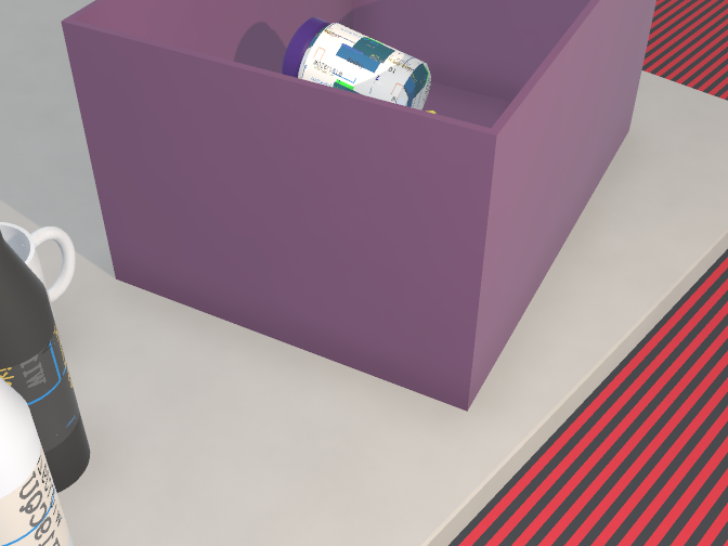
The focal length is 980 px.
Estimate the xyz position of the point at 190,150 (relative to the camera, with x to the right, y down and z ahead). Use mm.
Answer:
(-115, -81, 642)

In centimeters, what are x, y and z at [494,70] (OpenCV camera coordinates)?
(12.8, -19.8, 96.1)

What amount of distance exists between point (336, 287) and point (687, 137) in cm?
44.7

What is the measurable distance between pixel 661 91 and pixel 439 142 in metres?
0.531

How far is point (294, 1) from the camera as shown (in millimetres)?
882

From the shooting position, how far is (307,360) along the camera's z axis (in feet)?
2.306

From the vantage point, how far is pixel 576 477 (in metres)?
1.594

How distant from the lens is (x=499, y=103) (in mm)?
970

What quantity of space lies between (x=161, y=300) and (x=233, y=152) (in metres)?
0.176

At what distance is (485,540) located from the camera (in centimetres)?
150.2

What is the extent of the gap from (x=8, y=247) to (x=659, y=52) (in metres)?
2.466

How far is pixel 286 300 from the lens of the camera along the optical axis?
0.687m

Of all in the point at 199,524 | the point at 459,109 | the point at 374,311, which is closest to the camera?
the point at 199,524

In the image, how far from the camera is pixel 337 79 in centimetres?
73.9

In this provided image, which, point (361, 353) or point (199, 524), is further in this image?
point (361, 353)

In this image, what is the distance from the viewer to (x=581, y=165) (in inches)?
30.28
